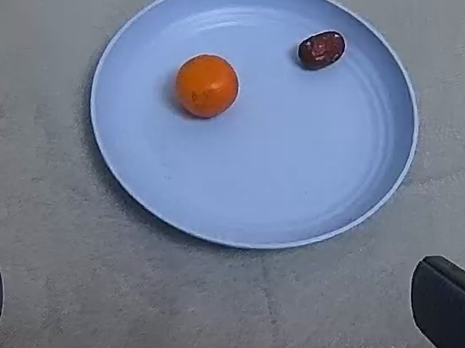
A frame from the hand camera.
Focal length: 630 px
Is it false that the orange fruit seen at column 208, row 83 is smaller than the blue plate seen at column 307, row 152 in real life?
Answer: no
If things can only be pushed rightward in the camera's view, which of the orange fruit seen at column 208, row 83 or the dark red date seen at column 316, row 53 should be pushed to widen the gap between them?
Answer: the dark red date
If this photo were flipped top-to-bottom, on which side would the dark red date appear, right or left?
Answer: right
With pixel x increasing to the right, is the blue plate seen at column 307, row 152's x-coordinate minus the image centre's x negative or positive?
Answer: positive
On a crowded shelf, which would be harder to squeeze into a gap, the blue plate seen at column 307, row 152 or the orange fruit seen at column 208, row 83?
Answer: the blue plate
